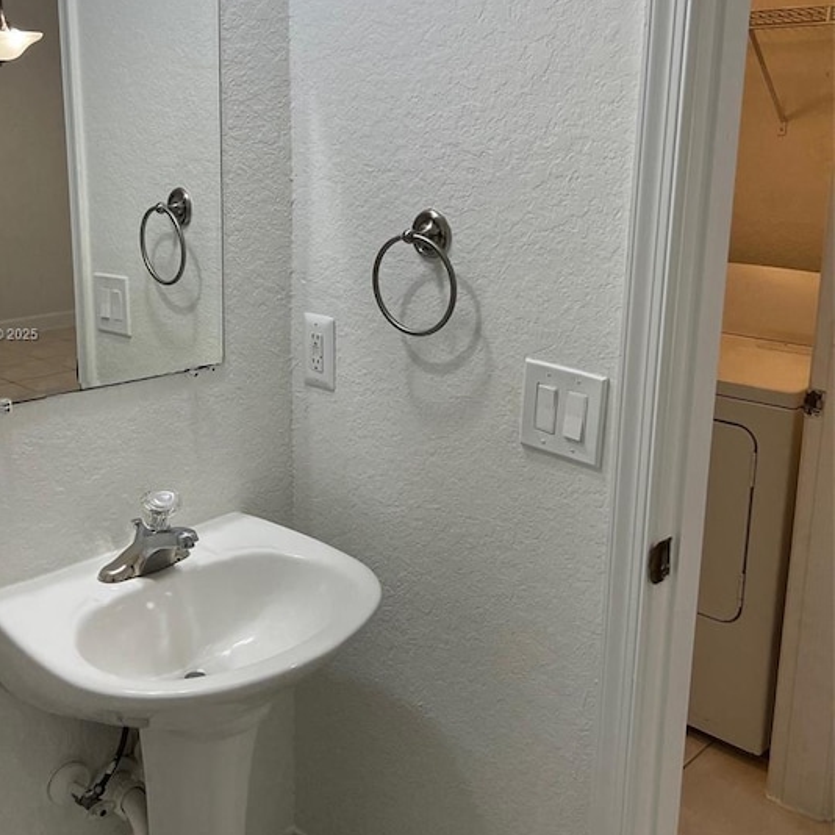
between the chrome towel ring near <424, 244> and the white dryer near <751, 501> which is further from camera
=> The white dryer
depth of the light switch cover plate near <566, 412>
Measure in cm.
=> 181.9 cm
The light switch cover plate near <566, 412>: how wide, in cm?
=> 12.3 cm
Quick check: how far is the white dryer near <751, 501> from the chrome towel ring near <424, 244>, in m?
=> 1.111 m
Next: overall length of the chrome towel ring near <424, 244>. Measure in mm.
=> 175 mm
